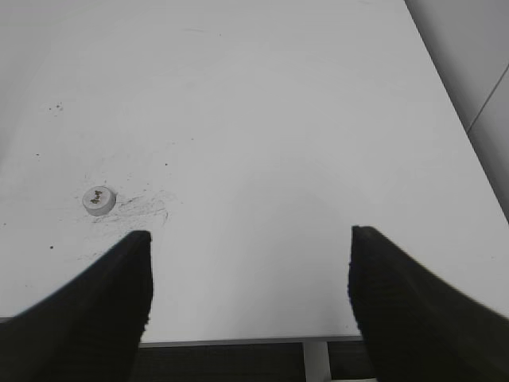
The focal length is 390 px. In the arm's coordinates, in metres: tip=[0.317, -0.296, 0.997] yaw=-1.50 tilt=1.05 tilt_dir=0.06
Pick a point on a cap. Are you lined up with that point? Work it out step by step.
Cap: at (99, 200)
Spot straight below the gripper: (242, 379)
Offset right in the image ~ -0.144 m
Offset up in the image ~ 0.163 m
Image right, in the arm's axes = (cos(yaw), sin(yaw)) = (cos(-1.50), sin(-1.50)) = (0.071, -0.997)
Image up, in the arm's axes = (-sin(yaw), cos(yaw)) = (0.997, 0.071)
Move = offset right * image right + offset up * image up = -0.144 * (0.071, -0.997) + 0.163 * (0.997, 0.071) = (0.152, 0.155) m
New position = tip + move = (0.317, -0.296) + (0.152, 0.155) = (0.469, -0.141) m
Length of the move = sqrt(0.152**2 + 0.155**2) = 0.217 m
Lined up (within 0.02 m)? 0.217 >= 0.02, so no
